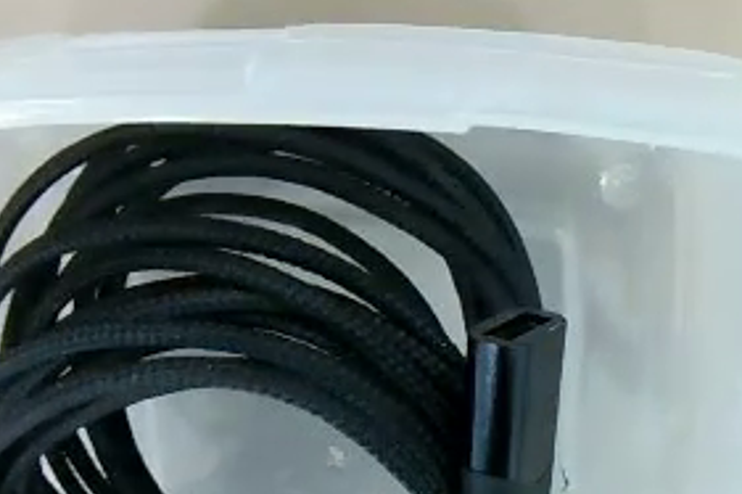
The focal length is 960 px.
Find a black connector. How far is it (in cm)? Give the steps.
Pixel: (516, 352)
Edges: (471, 418), (555, 424)
Apparent span = √((555 − 471)² + (424 − 418)²) = 84 px
Actual span ≈ 1.2 cm
Distance = focal length × actual span / apparent span = 960 × 1.2 / 84 = 13.7 cm
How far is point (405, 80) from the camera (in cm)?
10.0
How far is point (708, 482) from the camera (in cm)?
24.8
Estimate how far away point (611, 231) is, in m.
0.223
